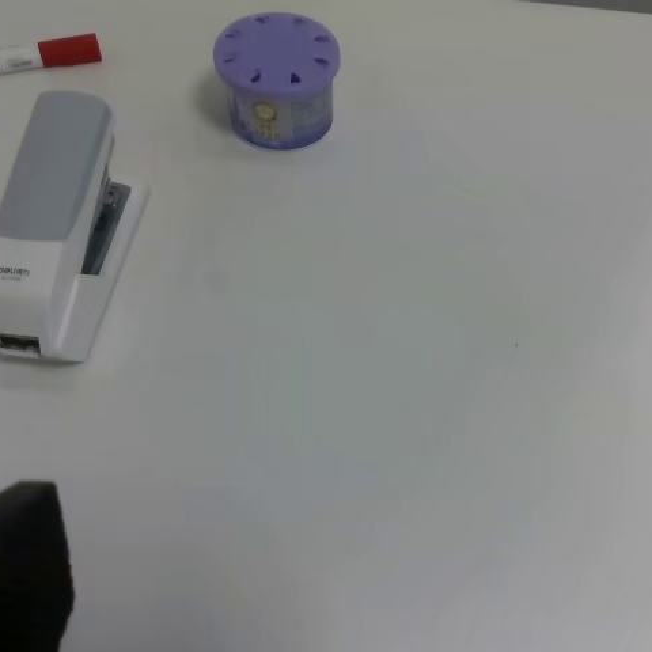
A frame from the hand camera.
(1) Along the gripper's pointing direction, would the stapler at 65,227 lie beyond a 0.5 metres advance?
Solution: no
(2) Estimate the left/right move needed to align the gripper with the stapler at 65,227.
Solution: I'd say 161 millimetres to the left.
